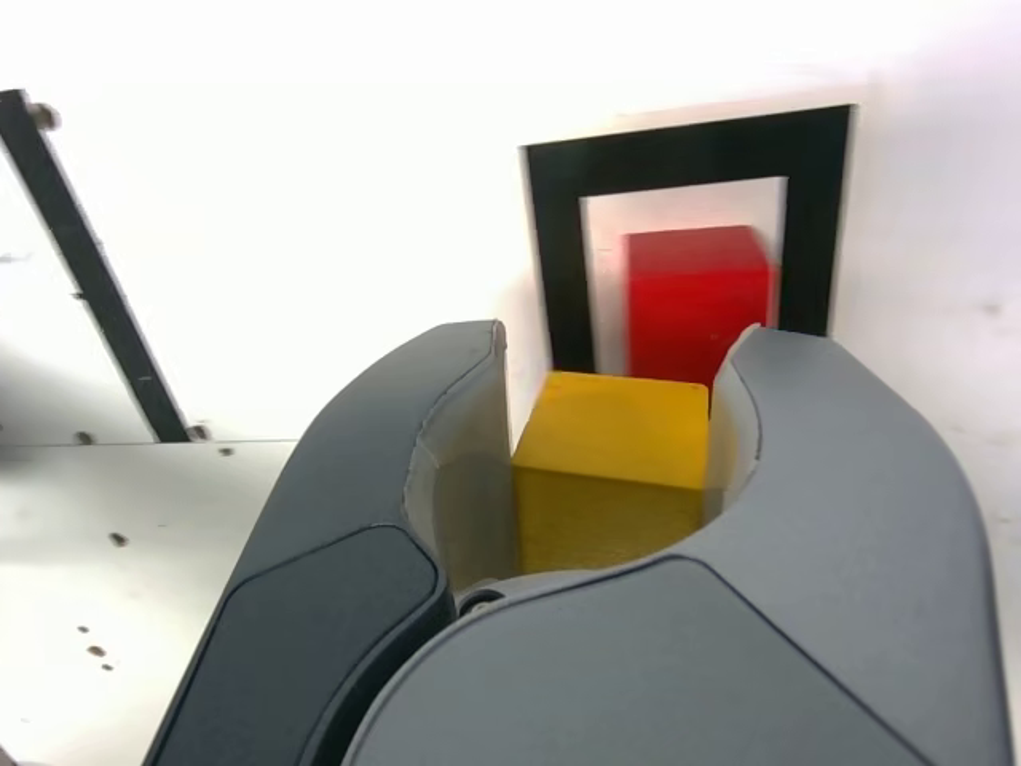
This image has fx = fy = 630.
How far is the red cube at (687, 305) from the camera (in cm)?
17.1
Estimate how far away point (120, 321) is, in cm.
25.9
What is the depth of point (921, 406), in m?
0.220
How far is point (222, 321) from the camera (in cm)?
25.0
